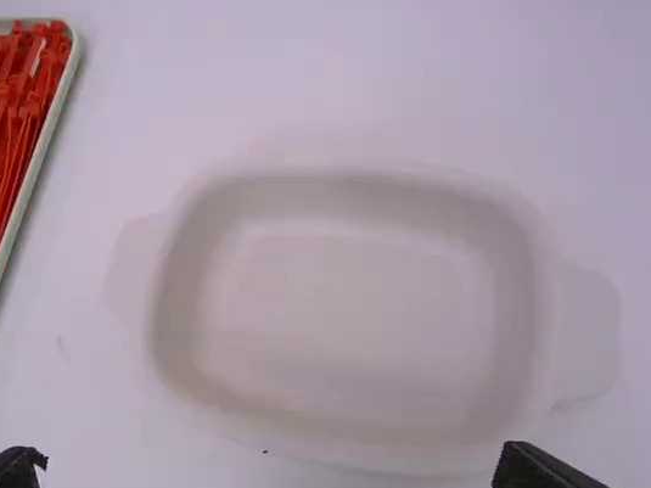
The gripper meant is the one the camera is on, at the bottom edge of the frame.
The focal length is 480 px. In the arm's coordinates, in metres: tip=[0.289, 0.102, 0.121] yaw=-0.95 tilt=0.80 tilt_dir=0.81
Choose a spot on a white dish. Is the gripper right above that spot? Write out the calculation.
White dish: pixel (351, 304)
Going straight down, the gripper lands at: (326, 464)
Gap right in the image ≈ 0.015 m
Gap up in the image ≈ 0.083 m
Image right, in the arm's axes = (cos(yaw), sin(yaw)) = (cos(-0.95), sin(-0.95)) = (0.582, -0.813)
Image up, in the arm's axes = (-sin(yaw), cos(yaw)) = (0.813, 0.582)
Move = gap right · image right + gap up · image up = 0.015 · (0.582, -0.813) + 0.083 · (0.813, 0.582) = (0.076, 0.036) m
Target = tip + move = (0.289, 0.102) + (0.076, 0.036) = (0.365, 0.138) m
Length of the move = √(0.076² + 0.036²) = 0.084 m
Lined up (within 0.02 m)? 0.084 ≥ 0.02, so no
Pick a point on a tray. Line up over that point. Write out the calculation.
Tray: pixel (12, 225)
Going straight down, the gripper lands at: (326, 464)
Gap right in the image ≈ -0.200 m
Gap up in the image ≈ 0.149 m
Image right, in the arm's axes = (cos(yaw), sin(yaw)) = (cos(-0.95), sin(-0.95)) = (0.582, -0.813)
Image up, in the arm's axes = (-sin(yaw), cos(yaw)) = (0.813, 0.582)
Move = gap right · image right + gap up · image up = -0.200 · (0.582, -0.813) + 0.149 · (0.813, 0.582) = (0.005, 0.249) m
Target = tip + move = (0.289, 0.102) + (0.005, 0.249) = (0.294, 0.351) m
Length of the move = √(0.005² + 0.249²) = 0.249 m
Lined up before the move (within 0.02 m)? 0.249 ≥ 0.02, so no
